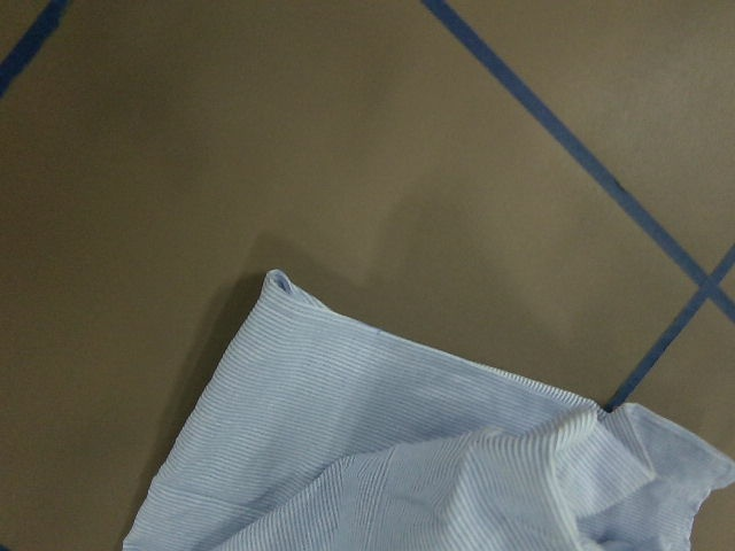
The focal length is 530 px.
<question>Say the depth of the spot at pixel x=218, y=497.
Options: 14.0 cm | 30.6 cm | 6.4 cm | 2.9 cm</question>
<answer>30.6 cm</answer>
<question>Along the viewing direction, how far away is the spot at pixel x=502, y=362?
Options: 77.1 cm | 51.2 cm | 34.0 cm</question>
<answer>34.0 cm</answer>
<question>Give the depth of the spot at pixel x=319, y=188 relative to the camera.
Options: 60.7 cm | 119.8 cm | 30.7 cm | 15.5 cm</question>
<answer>30.7 cm</answer>
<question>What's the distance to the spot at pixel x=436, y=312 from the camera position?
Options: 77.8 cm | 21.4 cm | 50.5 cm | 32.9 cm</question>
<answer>32.9 cm</answer>
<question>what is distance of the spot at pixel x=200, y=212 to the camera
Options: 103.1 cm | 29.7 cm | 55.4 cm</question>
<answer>29.7 cm</answer>
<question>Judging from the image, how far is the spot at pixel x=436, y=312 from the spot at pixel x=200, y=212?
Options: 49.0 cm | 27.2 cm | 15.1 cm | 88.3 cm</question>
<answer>15.1 cm</answer>
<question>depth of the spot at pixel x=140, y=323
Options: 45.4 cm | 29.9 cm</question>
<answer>29.9 cm</answer>
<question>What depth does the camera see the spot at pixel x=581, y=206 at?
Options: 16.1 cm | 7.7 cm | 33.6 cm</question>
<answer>33.6 cm</answer>
